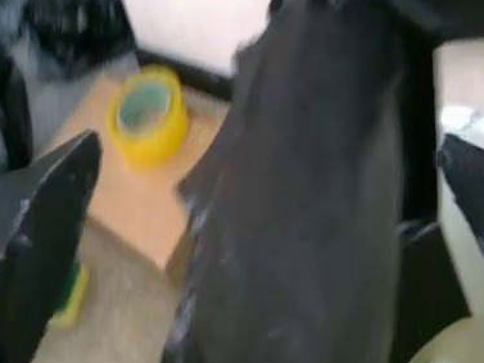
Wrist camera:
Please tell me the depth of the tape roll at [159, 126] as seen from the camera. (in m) 0.599 meters.
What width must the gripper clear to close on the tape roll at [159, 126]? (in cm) 11.7 centimeters.
